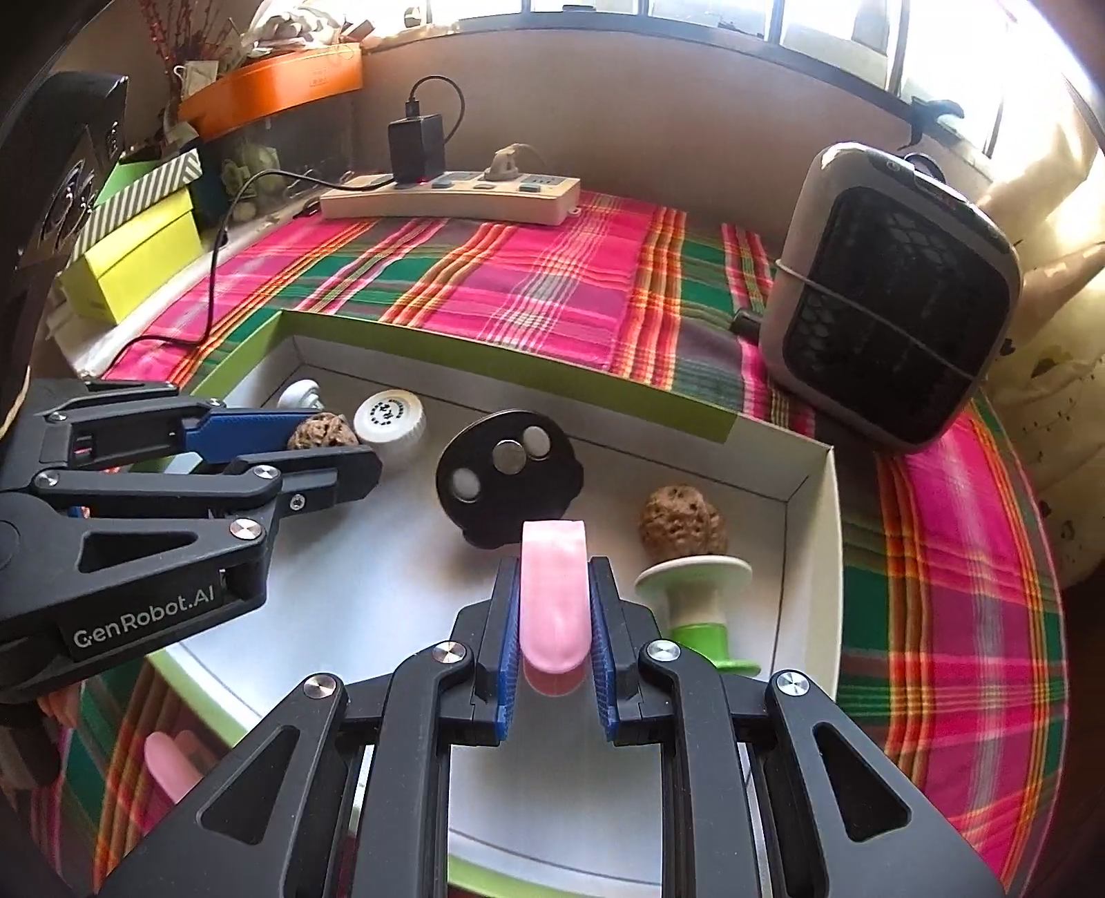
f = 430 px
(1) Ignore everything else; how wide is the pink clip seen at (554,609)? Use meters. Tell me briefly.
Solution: About 0.017 m, judging by the image.
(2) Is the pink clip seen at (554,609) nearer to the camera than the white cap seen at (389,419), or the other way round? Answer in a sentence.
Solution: Pretty sure it's the pink clip.
